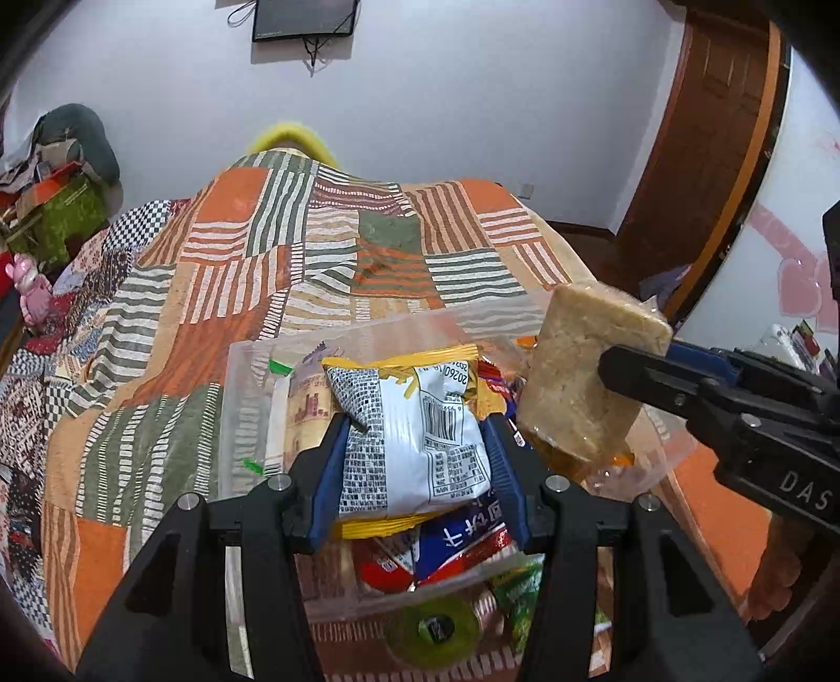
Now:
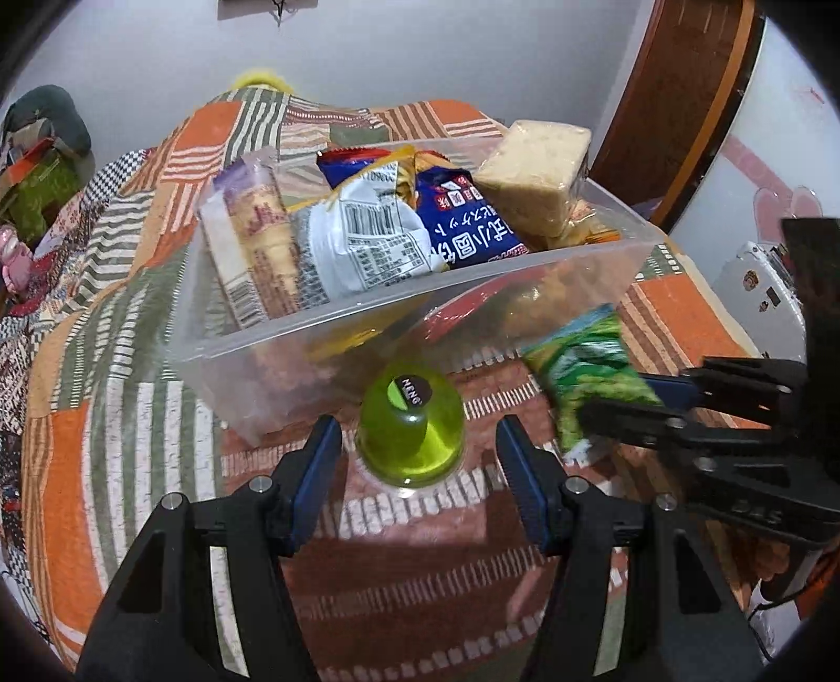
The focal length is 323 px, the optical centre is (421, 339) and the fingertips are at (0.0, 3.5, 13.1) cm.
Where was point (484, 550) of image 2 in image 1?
out of view
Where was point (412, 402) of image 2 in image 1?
[438, 638]
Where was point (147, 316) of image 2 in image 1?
[172, 472]
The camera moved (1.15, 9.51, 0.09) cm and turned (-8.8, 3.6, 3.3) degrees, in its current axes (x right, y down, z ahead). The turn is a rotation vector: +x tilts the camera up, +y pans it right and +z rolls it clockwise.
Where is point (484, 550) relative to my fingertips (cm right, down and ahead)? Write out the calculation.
In image 1: out of view, so can't triangulate
Depth by eye: about 11.3 cm
Right of the camera: about 2.7 cm
Down from the camera: about 8.9 cm
From the fingertips = (right, down, depth) - fingertips = (2.7, 8.9, 11.3) - (0.0, 3.5, 13.1) = (2.7, 5.4, -1.8) cm
Between the fingers? no
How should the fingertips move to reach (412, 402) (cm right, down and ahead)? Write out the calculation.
In image 1: (438, 638)
Lens distortion: too large to triangulate
Depth by eye: about 11.8 cm
Right of the camera = (x - centre x) * depth / focal length = (412 - 421) * 11.8 / 323 = -0.3 cm
Down from the camera = (y - centre y) * depth / focal length = (402 - 339) * 11.8 / 323 = 2.3 cm
From the fingertips = (right, down, depth) - fingertips = (-0.3, 2.3, 11.8) - (0.0, 3.5, 13.1) = (-0.3, -1.2, -1.3) cm
Between the fingers? maybe
